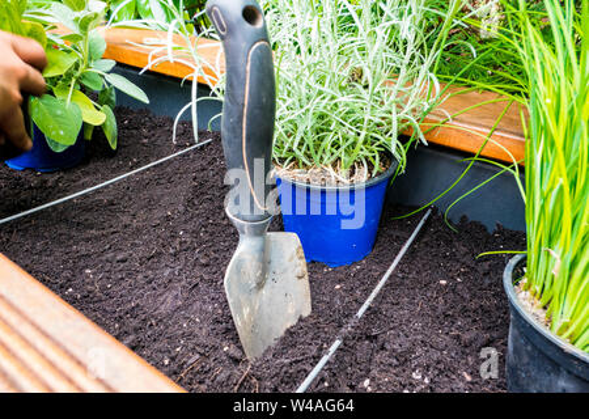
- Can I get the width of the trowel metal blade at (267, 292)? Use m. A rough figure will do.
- 0.08 meters
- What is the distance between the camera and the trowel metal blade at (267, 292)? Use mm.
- 528 millimeters
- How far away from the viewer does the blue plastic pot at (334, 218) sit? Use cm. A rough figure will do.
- 60 centimeters
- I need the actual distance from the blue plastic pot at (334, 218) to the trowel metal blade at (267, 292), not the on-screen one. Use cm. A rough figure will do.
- 12 centimeters
